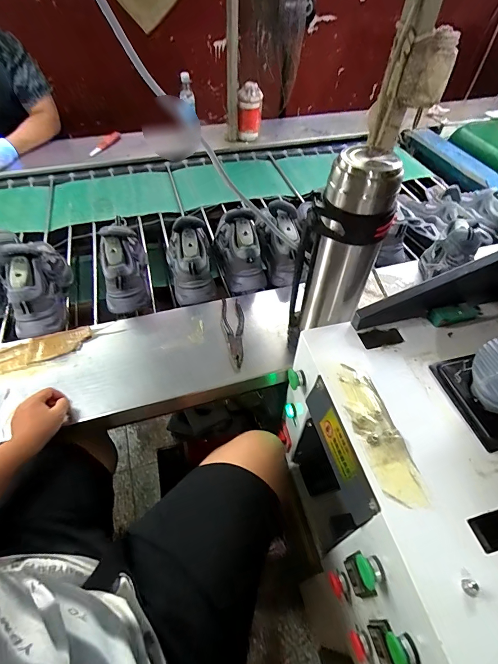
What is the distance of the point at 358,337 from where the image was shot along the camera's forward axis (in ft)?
2.024

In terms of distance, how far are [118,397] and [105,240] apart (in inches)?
15.30

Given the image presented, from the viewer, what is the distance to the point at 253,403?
4.651ft

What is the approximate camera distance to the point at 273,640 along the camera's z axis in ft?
3.454

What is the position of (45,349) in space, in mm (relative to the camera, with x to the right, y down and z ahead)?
(-438, 37, 758)

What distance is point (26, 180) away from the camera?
50.61 inches

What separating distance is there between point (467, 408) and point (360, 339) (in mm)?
190

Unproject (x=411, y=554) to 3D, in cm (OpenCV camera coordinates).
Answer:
(19.1, 26.1, 41.3)

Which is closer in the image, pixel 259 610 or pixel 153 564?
pixel 153 564

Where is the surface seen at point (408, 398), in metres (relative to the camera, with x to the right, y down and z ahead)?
(0.247, 0.102, 0.545)

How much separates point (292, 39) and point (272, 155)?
48.4 cm

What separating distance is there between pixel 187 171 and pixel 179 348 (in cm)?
97.4

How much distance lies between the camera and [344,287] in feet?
2.084

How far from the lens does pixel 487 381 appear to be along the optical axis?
1.548ft

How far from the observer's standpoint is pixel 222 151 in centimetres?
147.5

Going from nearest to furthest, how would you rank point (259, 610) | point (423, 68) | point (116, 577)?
point (116, 577) → point (423, 68) → point (259, 610)

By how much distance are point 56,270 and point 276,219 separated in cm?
58.7

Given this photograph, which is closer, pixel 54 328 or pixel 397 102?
pixel 397 102

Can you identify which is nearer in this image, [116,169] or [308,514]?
[308,514]

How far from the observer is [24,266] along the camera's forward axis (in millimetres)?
778

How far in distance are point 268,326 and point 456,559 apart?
21.66 inches

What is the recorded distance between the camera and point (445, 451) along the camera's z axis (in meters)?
0.489

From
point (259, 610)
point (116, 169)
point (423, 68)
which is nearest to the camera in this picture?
point (423, 68)
